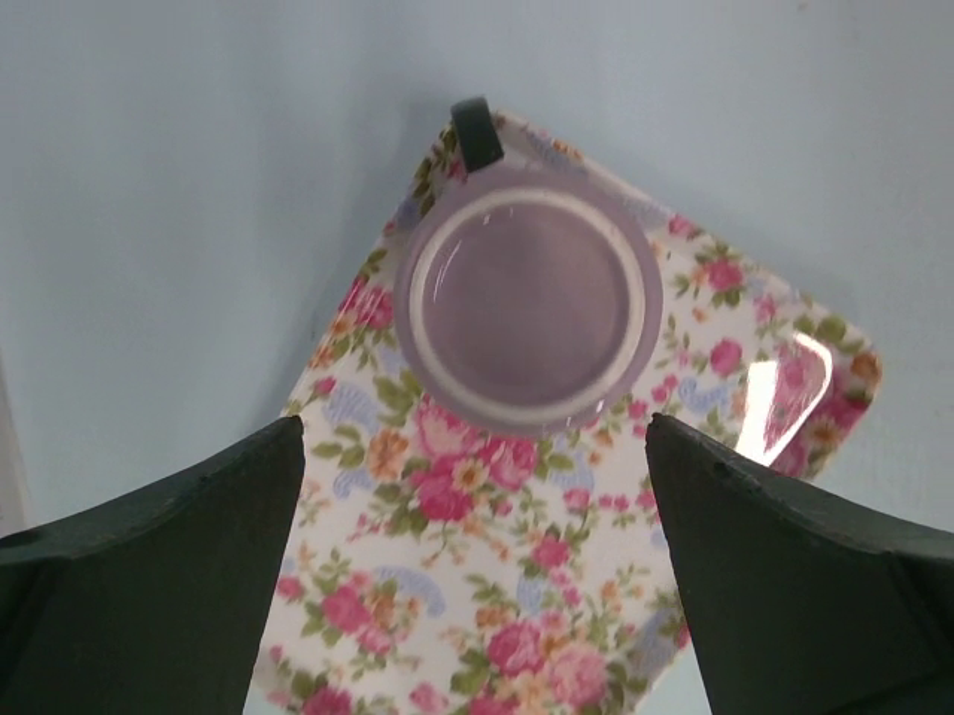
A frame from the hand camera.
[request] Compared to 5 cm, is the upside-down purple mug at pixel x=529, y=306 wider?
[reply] yes
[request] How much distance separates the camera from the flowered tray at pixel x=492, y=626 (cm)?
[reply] roughly 28.6 cm
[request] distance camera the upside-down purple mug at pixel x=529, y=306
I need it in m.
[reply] roughly 0.173 m
